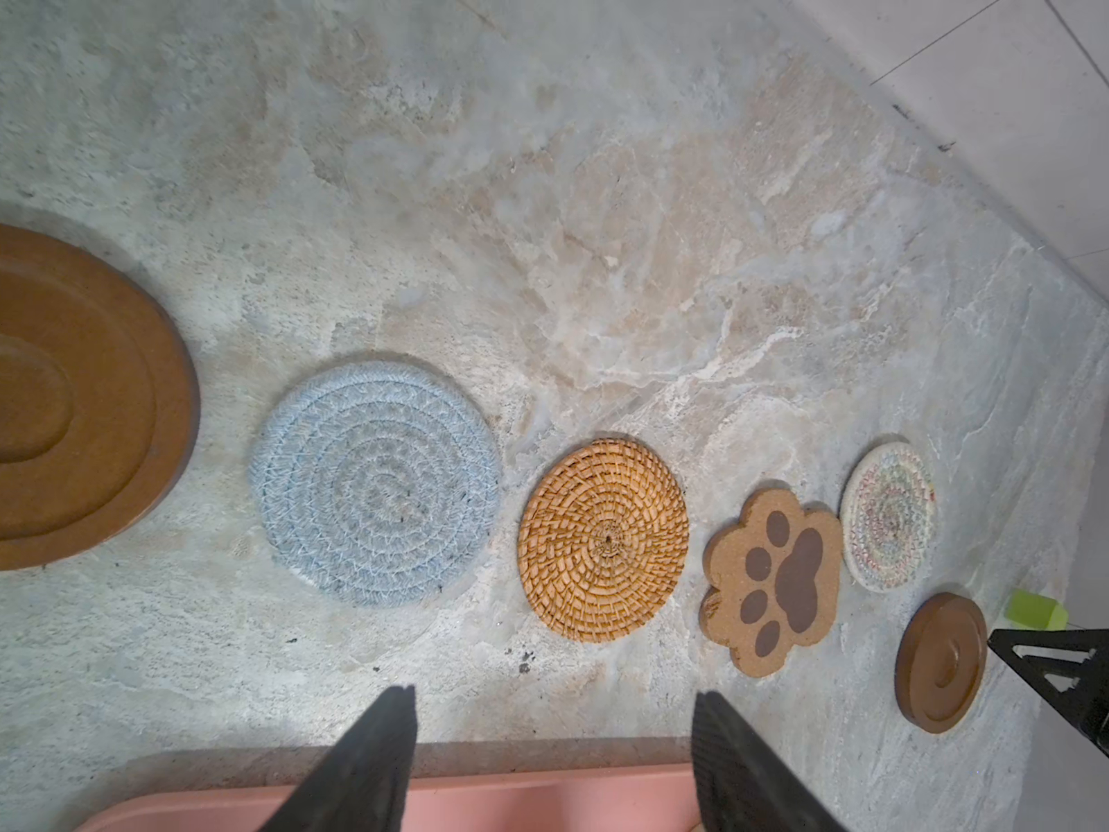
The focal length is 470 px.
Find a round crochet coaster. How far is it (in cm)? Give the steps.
Position in the image: (377, 463)
Edges: (341, 366), (417, 599)
Size in pixels = sqrt((417 - 341)**2 + (599 - 366)**2) = 245 px
Actual size ~ 10.4 cm
Depth = focal length * actual size / size in pixels = 470 * 10.4 / 245 = 20.0 cm
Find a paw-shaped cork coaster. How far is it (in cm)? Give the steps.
Position in the image: (769, 561)
Edges: (759, 676), (781, 488)
Size in pixels = sqrt((781 - 759)**2 + (676 - 488)**2) = 189 px
Actual size ~ 11.7 cm
Depth = focal length * actual size / size in pixels = 470 * 11.7 / 189 = 29.1 cm
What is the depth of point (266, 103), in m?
0.187
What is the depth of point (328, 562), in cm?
20.3
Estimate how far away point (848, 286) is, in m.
0.323
